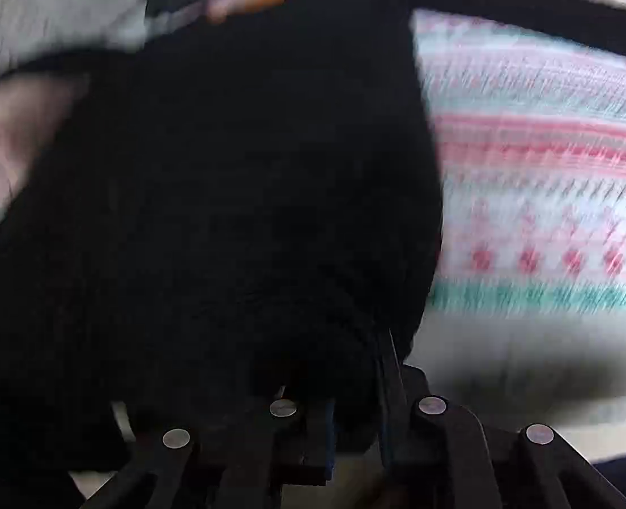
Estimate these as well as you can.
Looking at the patterned blanket at (608, 204) and the spot at (439, 432), the one further back is the patterned blanket at (608, 204).
Comparing how far the spot at (593, 232) and the spot at (444, 166) are from the camera, the farther is the spot at (444, 166).
The spot at (428, 156) appears at a camera distance of 23.5cm.
For the spot at (512, 325) versus the spot at (416, 117), the deeper object is the spot at (416, 117).
The camera is separated from the spot at (187, 444) by 6.9cm.
